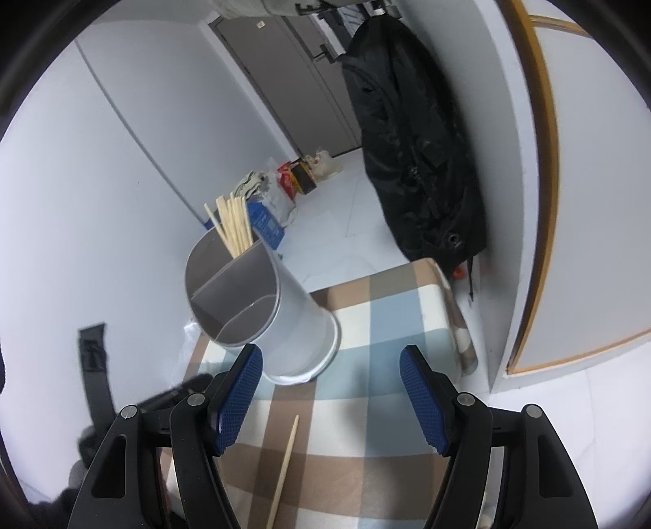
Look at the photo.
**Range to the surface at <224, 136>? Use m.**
1.527

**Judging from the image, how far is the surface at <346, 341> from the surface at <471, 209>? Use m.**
0.253

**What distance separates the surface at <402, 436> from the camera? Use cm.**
18.6

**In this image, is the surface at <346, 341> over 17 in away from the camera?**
Nope.

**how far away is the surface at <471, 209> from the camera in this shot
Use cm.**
30.8

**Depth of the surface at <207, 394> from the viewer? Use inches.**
3.0

